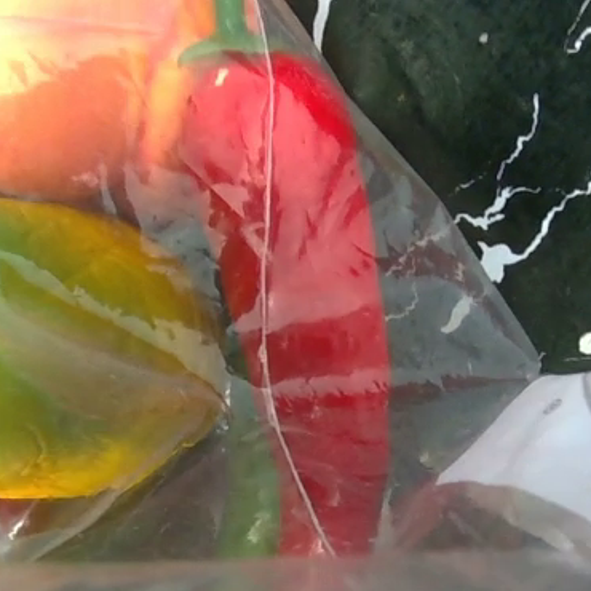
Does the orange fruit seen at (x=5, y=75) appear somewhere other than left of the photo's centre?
no
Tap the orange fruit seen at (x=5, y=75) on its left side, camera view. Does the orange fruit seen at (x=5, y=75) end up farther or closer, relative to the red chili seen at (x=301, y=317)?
closer
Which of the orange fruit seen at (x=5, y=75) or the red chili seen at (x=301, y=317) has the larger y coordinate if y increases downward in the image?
the red chili
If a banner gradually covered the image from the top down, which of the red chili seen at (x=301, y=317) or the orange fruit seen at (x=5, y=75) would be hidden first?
the orange fruit
